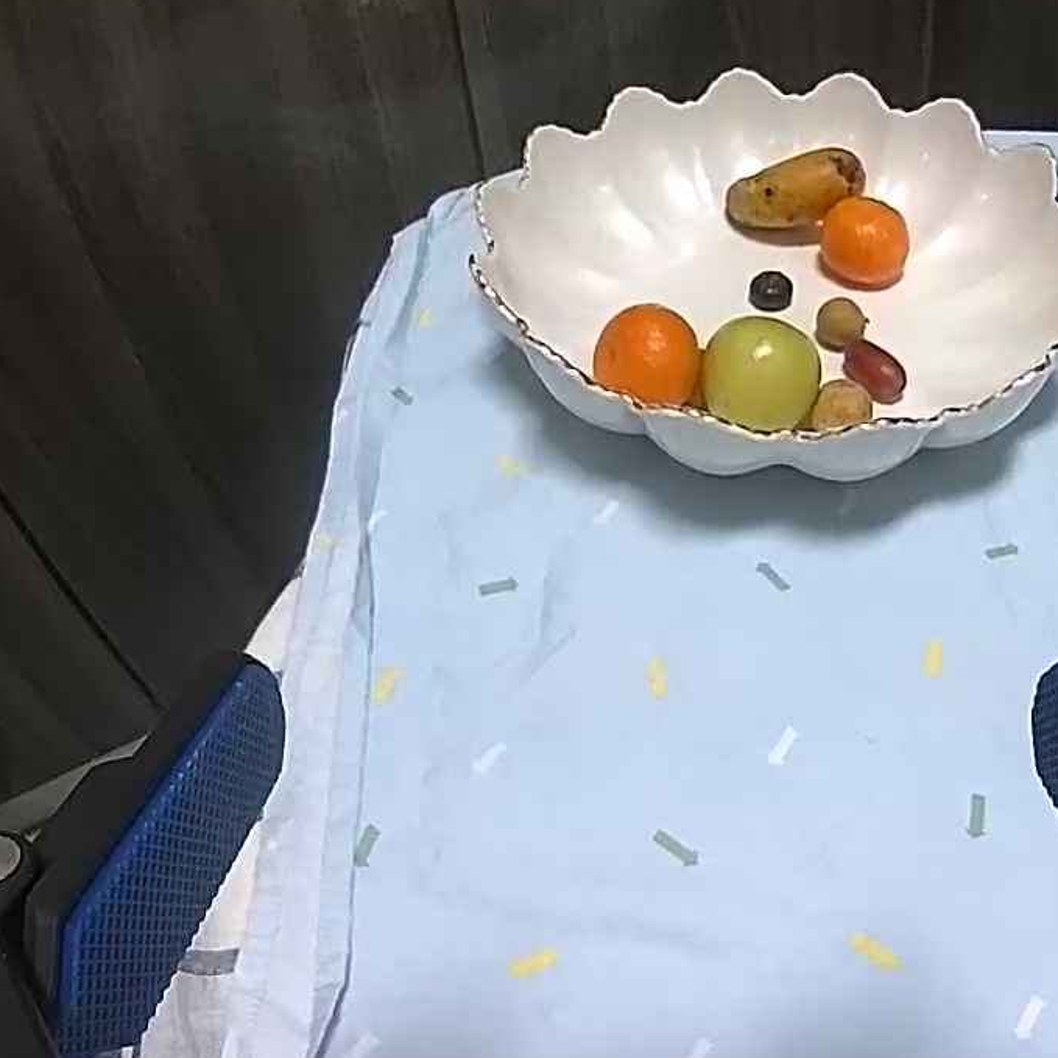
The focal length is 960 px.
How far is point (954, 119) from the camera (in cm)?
47.8
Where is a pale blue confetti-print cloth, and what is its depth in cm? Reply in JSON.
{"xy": [689, 974], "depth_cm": 23.9}
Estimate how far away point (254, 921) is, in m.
0.246
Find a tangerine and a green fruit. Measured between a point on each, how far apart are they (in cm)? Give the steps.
Tangerine: at (647, 356), depth ≈ 37.1 cm
Green fruit: at (759, 363), depth ≈ 36.7 cm
Offset in the image plane ≈ 4.3 cm
Depth offset = 37.1 - 36.7 = 0.4 cm
Distance = √(offset in the image plane² + depth offset²) = √(4.3² + 0.4²) = 4.3 cm
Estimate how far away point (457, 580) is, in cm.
35.2
